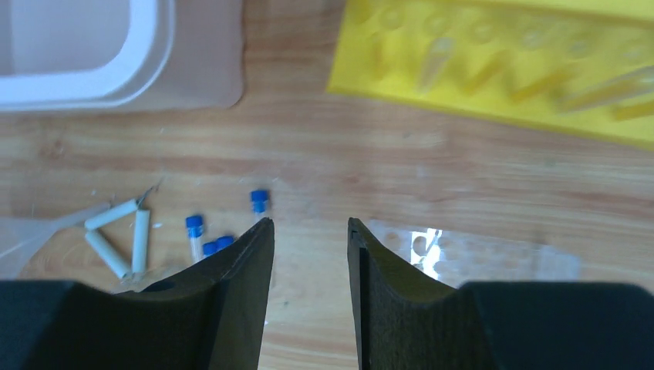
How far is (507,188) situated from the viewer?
0.24 meters

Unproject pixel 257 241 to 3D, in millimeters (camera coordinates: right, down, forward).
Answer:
(-22, 20, 111)

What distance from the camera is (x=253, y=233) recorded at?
0.394 feet

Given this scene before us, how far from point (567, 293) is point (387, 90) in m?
0.22

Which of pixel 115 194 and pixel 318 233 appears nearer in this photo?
pixel 318 233

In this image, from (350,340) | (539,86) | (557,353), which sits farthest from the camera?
(350,340)

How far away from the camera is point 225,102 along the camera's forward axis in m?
0.25

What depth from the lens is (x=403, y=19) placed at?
23.7 cm

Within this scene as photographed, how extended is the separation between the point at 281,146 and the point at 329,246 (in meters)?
0.09

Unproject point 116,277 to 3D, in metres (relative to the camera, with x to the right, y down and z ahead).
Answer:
(-0.188, 0.085, 0.298)

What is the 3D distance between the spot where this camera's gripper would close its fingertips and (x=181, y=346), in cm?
9.4

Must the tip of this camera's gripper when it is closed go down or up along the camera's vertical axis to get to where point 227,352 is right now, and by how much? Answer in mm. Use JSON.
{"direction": "down", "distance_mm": 20}

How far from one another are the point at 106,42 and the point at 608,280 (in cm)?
44.3

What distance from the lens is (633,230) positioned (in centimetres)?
22.9

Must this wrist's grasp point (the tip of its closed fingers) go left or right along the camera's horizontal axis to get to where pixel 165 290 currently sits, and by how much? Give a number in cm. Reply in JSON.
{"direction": "left", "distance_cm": 2.7}

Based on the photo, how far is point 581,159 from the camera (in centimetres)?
23.3

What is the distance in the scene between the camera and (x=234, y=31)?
0.793ft

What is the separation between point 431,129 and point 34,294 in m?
0.25

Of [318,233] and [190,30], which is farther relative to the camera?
[318,233]

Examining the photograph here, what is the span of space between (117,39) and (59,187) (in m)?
0.15

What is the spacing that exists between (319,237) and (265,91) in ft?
0.41

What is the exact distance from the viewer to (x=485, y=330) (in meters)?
0.03

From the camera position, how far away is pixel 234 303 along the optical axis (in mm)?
82

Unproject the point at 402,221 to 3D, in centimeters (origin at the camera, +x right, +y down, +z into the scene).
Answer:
(6.0, 3.0, 25.5)

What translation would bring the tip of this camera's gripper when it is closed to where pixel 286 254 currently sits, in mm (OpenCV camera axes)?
(-25, 39, 122)

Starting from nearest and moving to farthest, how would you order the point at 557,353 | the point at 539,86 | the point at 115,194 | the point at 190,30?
the point at 557,353
the point at 190,30
the point at 539,86
the point at 115,194

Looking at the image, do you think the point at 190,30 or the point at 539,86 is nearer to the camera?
the point at 190,30
